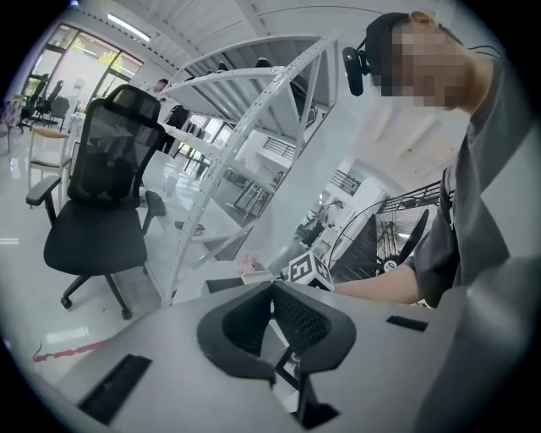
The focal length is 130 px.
Need the farther of pixel <172, 228> and pixel <370, 199> from the camera.
Answer:
pixel <370, 199>
Pixel <376, 177> and pixel <370, 199>: distance?
Answer:
84.1 centimetres
Checking: how far is pixel <295, 215> from my camera right now?
Answer:
77.2 centimetres
Is pixel <289, 116> out past 50 centimetres from the camera?
Answer:
yes
How far into the scene is pixel <191, 218>, counting from the camera?
Answer:
44.3 centimetres
Find the distance between pixel <249, 274> and the camera.
Answer:
41.3 centimetres
Pixel <191, 218> from pixel <289, 116>, distance?
Answer:
77.0 centimetres
how far pixel <295, 215> from pixel <172, 228>
Answer:
68.0 centimetres
